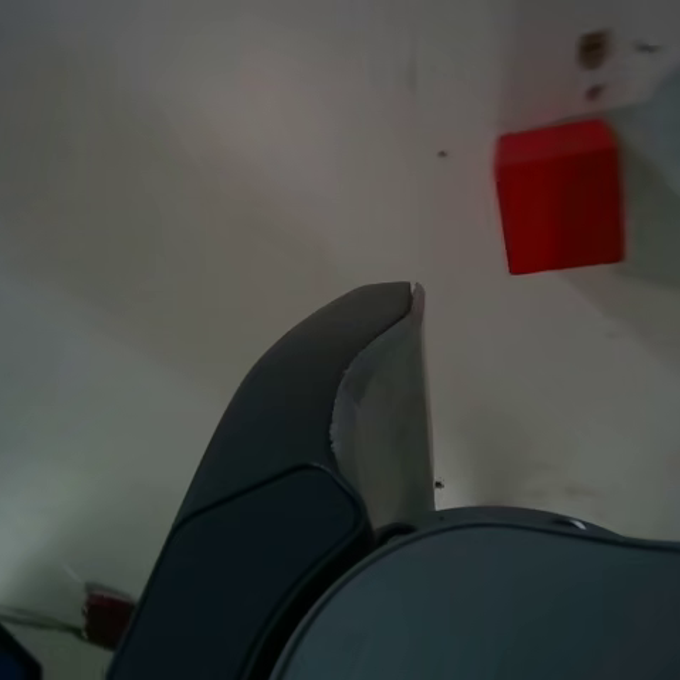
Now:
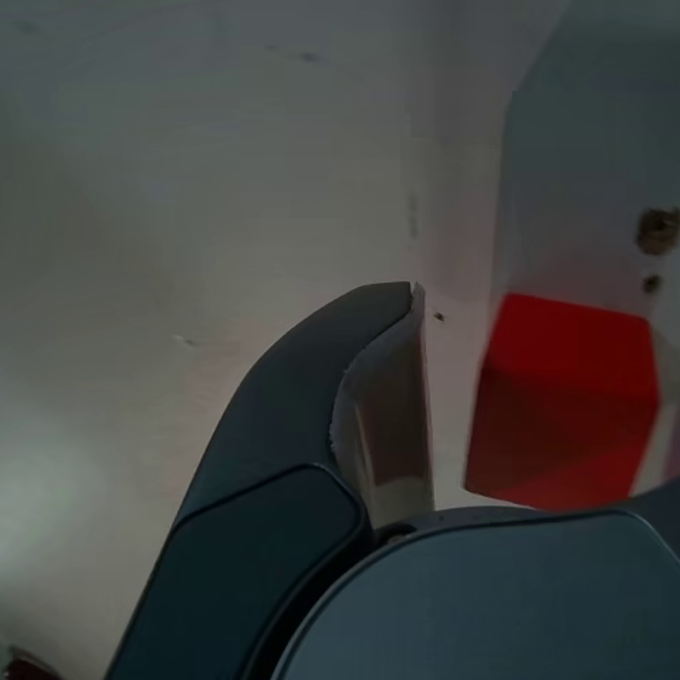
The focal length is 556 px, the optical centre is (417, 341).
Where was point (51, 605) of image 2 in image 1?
[124, 527]
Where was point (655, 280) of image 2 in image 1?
[596, 89]
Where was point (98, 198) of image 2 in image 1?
[156, 107]
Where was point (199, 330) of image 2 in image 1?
[248, 209]
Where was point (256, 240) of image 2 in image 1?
[292, 118]
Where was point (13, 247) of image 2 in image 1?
[79, 169]
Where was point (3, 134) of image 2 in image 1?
[69, 65]
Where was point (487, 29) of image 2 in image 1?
out of view
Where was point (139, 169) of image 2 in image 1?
[190, 74]
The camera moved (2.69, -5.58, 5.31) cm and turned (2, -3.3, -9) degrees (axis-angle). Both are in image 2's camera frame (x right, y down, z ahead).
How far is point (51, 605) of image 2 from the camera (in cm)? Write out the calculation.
Match in image 1: (124, 527)
Lens distortion: small
With the camera's turn undone = (124, 527) rotated by (-2, 3.3, 9) degrees = (135, 498)
Shift in y = 498 − 605 = -107 px
Pixels from centre = 498 − 341 = 157 px
Depth = (focal length × move down − pixels from centre × move ahead) ÷ shift = (556 × (-5.58) − 157 × 5.31) ÷ (-107) = (-3102.48 − 833.67) ÷ (-107) = -3936.15 ÷ (-107) = 36.8 cm
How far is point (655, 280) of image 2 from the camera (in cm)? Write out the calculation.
Match in image 1: (596, 89)
Lens distortion: small
With the camera's turn undone = (596, 89) rotated by (-2, 3.3, 9) degrees = (665, 140)
Shift in y = 140 − 280 = -140 px
Pixels from centre = 140 − 341 = -201 px
Depth = (focal length × move down − pixels from centre × move ahead) ÷ shift = (556 × (-5.58) − (-201) × 5.31) ÷ (-140) = (-3102.48 − (-1067.31)) ÷ (-140) = -2035.17 ÷ (-140) = 14.5 cm
